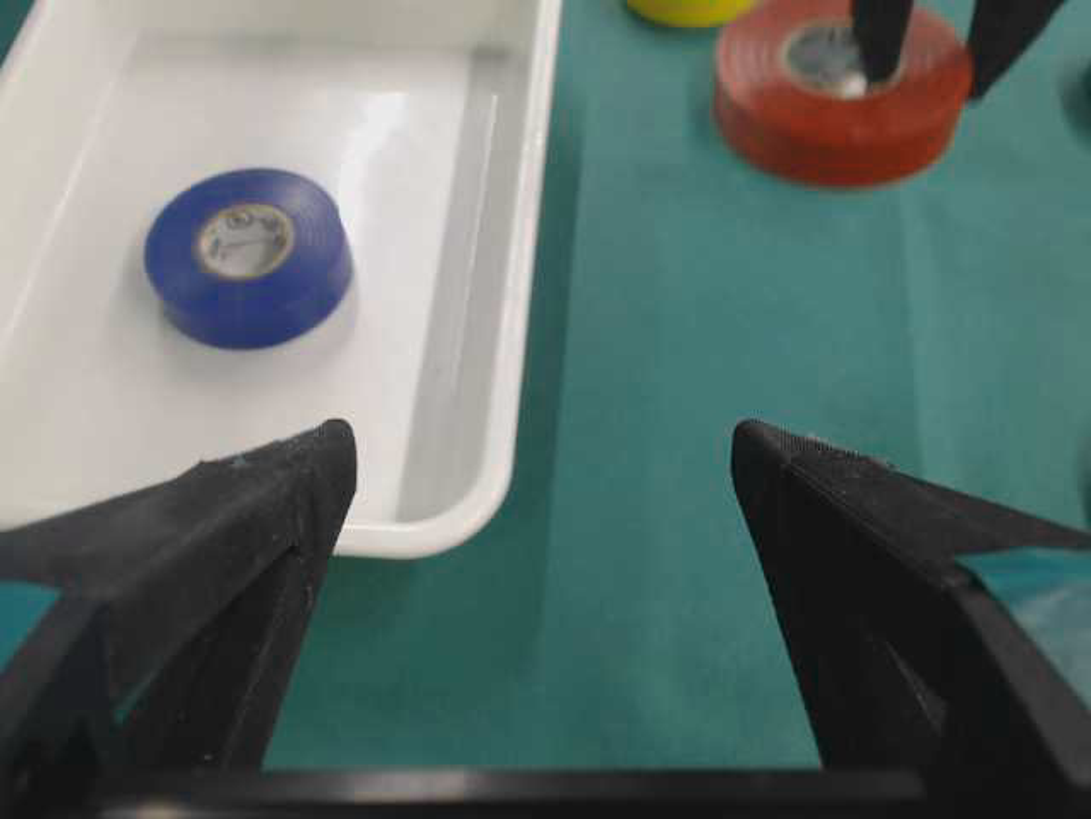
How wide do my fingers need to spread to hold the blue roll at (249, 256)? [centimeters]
7.2 centimeters
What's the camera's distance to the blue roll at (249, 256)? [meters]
0.419 meters
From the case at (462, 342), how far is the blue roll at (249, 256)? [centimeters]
9.0 centimeters
